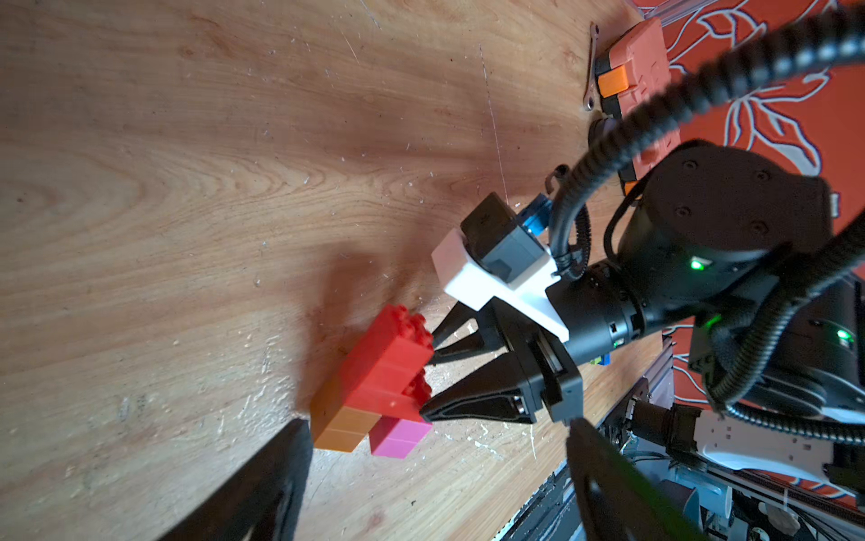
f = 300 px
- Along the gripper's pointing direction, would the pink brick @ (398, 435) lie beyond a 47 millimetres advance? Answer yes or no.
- Yes.
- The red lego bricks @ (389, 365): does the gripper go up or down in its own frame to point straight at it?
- For pointing at the red lego bricks @ (389, 365), the required vertical shift in the gripper's frame is down.
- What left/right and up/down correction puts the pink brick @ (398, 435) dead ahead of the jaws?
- Go 29 millimetres to the left and 120 millimetres down.
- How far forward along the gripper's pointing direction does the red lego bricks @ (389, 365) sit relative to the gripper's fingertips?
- About 84 millimetres along the axis.
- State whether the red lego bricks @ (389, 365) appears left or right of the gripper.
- Should be left.
